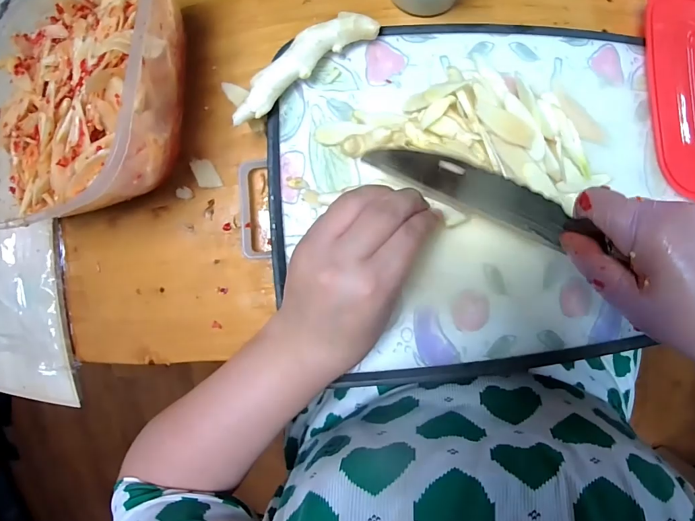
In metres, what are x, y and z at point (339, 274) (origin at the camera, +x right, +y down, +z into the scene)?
(-0.004, 0.007, 0.230)

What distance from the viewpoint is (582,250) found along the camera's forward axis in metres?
0.20

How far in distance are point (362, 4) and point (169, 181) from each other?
0.23 metres

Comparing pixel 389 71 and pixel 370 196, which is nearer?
pixel 370 196

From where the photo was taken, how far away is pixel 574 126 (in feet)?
0.93

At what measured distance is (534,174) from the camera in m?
0.28

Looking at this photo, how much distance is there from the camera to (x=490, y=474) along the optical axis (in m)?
0.22

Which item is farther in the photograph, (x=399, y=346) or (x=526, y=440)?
(x=399, y=346)

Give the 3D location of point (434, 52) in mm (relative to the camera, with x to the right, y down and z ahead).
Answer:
(63, -169, 303)

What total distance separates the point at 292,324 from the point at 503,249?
167 mm

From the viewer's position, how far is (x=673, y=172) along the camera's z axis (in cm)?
27.3

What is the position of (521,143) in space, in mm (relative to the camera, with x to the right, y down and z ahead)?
(125, -87, 278)

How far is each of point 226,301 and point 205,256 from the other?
4.4 cm

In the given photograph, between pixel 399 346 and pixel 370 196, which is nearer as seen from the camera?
pixel 370 196

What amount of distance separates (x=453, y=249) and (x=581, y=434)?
0.567ft

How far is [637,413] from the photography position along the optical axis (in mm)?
1016

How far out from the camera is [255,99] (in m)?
0.30

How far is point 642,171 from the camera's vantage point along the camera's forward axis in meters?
0.28

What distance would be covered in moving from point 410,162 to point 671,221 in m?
0.18

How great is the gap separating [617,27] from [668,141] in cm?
13.3

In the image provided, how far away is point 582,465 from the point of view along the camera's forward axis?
213 millimetres
